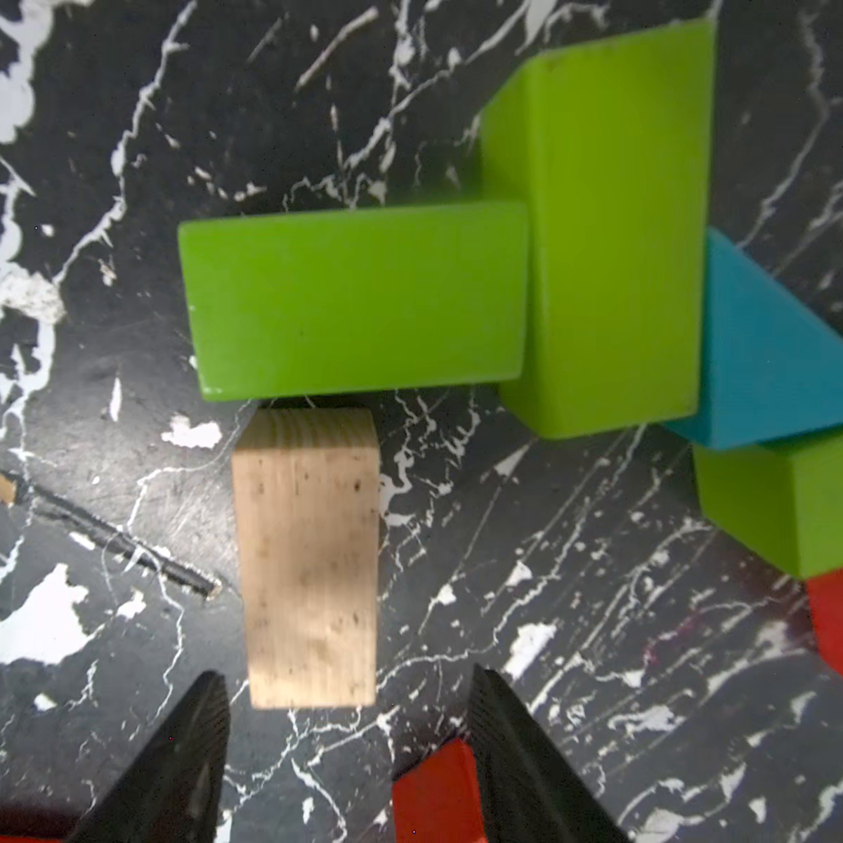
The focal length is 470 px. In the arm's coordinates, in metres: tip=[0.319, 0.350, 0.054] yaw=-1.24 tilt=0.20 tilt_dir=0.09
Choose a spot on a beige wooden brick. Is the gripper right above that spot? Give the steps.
Beige wooden brick: pixel (305, 554)
Going straight down, the gripper lands at: (354, 650)
Error right in the picture ≈ -0.011 m
Error up in the picture ≈ 0.024 m
Picture right, in the arm's axes = (cos(yaw), sin(yaw)) = (cos(-1.24), sin(-1.24)) = (0.325, -0.946)
Picture up, in the arm's axes = (-sin(yaw), cos(yaw)) = (0.946, 0.325)
Move = error right * picture right + error up * picture up = -0.011 * (0.325, -0.946) + 0.024 * (0.946, 0.325) = (0.019, 0.018) m
New position = tip + move = (0.319, 0.350) + (0.019, 0.018) = (0.338, 0.368) m
Distance to move = sqrt(0.019^2 + 0.018^2) = 0.026 m
Lined up (within 0.02 m)? 0.026 >= 0.02, so no
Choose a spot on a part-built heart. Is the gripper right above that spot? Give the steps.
Part-built heart: pixel (609, 219)
Going straight down, the gripper lands at: (354, 650)
Error right in the picture ≈ 0.044 m
Error up in the picture ≈ 0.084 m
Picture right, in the arm's axes = (cos(yaw), sin(yaw)) = (cos(-1.24), sin(-1.24)) = (0.325, -0.946)
Picture up, in the arm's axes = (-sin(yaw), cos(yaw)) = (0.946, 0.325)
Move = error right * picture right + error up * picture up = 0.044 * (0.325, -0.946) + 0.084 * (0.946, 0.325) = (0.094, -0.014) m
New position = tip + move = (0.319, 0.350) + (0.094, -0.014) = (0.413, 0.336) m
Distance to move = sqrt(0.094^2 + (-0.014)^2) = 0.095 m
Lined up (within 0.02 m)? 0.095 >= 0.02, so no
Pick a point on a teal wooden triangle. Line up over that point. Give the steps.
Teal wooden triangle: pixel (769, 357)
Going straight down, the gripper lands at: (354, 650)
Error right in the picture ≈ 0.077 m
Error up in the picture ≈ 0.062 m
Picture right, in the arm's axes = (cos(yaw), sin(yaw)) = (cos(-1.24), sin(-1.24)) = (0.325, -0.946)
Picture up, in the arm's axes = (-sin(yaw), cos(yaw)) = (0.946, 0.325)
Move = error right * picture right + error up * picture up = 0.077 * (0.325, -0.946) + 0.062 * (0.946, 0.325) = (0.084, -0.053) m
New position = tip + move = (0.319, 0.350) + (0.084, -0.053) = (0.403, 0.297) m
Distance to move = sqrt(0.084^2 + (-0.053)^2) = 0.099 m
Lined up before moving (within 0.02 m)? 0.099 >= 0.02, so no
